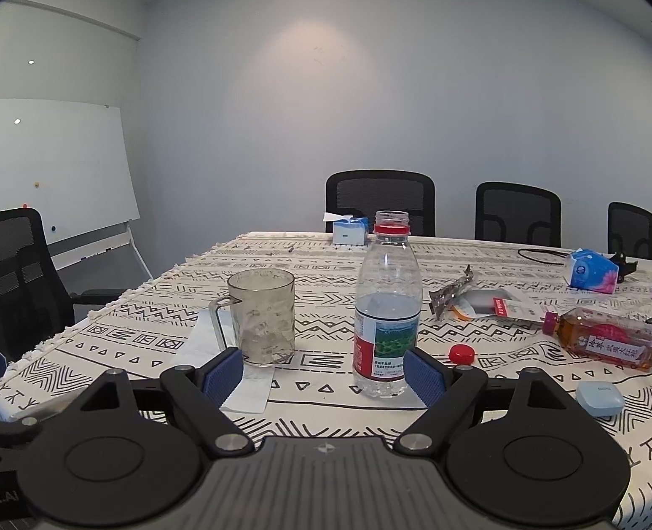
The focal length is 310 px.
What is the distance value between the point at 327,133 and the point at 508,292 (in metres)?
1.535

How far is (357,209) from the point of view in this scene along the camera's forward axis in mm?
1229

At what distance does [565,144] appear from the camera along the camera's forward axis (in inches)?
58.11

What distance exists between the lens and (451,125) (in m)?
1.625

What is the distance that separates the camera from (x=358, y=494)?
4.2 centimetres

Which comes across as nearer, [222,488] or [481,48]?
[222,488]

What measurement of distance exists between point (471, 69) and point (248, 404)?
206.9 centimetres

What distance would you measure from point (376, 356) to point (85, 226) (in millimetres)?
1875

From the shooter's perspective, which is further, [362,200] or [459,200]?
[459,200]

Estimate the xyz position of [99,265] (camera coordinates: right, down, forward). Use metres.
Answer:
(-1.475, -0.014, 1.652)

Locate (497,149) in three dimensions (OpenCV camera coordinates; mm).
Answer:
(1034, -711, 1603)

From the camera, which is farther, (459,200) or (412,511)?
(459,200)

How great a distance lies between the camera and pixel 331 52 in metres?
1.625

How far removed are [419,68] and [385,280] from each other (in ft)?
6.088

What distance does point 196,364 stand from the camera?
323 mm

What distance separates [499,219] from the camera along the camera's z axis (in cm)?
123.6

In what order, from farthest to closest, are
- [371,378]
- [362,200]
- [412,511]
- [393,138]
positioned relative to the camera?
[393,138] → [362,200] → [371,378] → [412,511]

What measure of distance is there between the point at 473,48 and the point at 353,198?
139.5cm

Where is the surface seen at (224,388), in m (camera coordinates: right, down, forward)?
(-0.039, 0.047, 0.109)

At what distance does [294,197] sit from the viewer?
1.871m

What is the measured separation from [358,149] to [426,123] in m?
0.446

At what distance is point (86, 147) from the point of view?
141.1 cm

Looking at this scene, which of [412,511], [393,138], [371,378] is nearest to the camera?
[412,511]
